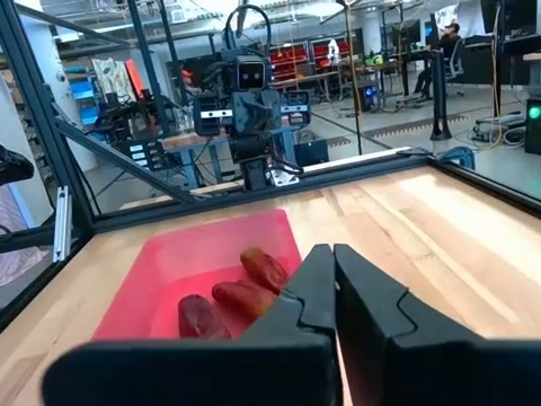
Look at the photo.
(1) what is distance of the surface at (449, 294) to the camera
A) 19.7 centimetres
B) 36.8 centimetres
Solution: B) 36.8 centimetres
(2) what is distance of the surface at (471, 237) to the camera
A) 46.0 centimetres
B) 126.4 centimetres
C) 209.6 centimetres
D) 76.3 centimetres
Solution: A) 46.0 centimetres
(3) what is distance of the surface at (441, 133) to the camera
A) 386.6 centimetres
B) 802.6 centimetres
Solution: A) 386.6 centimetres
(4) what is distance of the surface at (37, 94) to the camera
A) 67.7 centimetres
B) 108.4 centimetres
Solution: A) 67.7 centimetres
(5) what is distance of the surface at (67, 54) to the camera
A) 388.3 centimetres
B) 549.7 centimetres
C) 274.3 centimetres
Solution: A) 388.3 centimetres
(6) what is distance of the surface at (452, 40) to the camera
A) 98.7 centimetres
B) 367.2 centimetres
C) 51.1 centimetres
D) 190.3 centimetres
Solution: B) 367.2 centimetres
